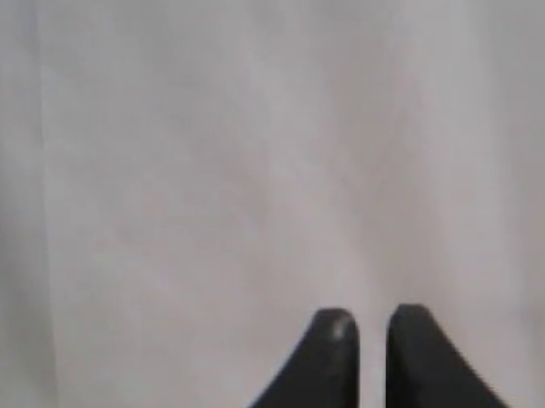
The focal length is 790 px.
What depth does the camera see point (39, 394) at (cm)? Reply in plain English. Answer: The depth of point (39, 394) is 77.3 cm.
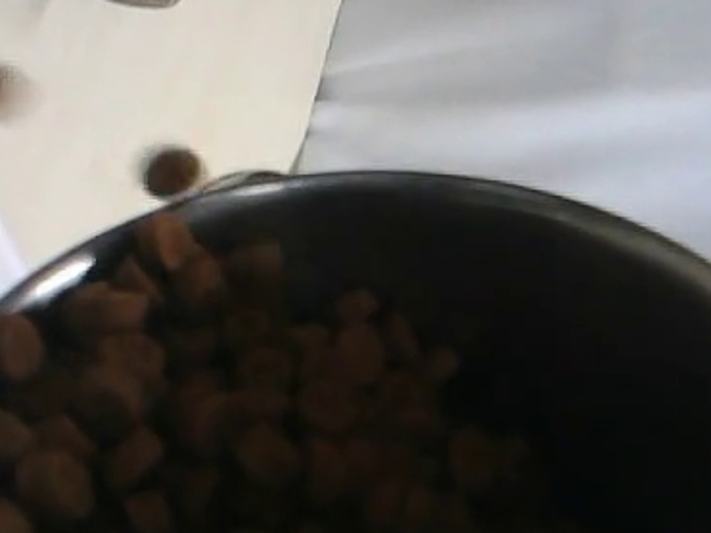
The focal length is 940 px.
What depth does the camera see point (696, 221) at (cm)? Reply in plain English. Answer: The depth of point (696, 221) is 60.0 cm.
